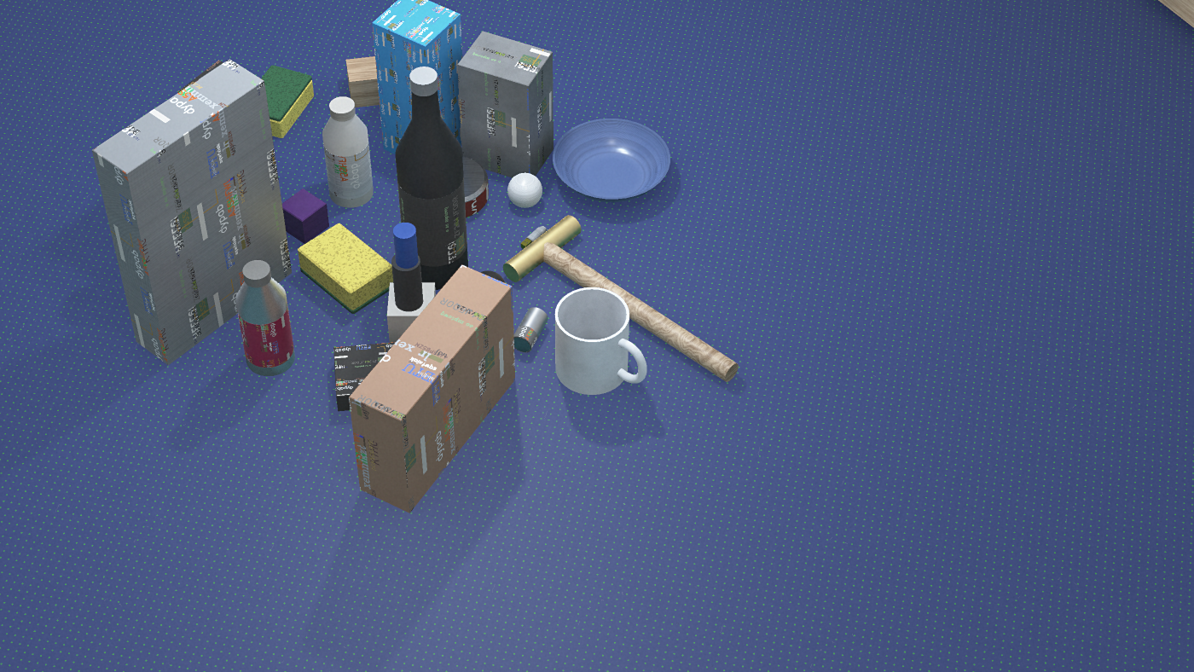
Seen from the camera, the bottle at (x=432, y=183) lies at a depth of 8 ft.
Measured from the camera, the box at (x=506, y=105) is 8 ft away.
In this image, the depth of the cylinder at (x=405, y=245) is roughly 8 ft.
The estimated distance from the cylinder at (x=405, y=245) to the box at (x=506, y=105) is 1 ft.
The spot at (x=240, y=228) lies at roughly 8 ft from the camera.
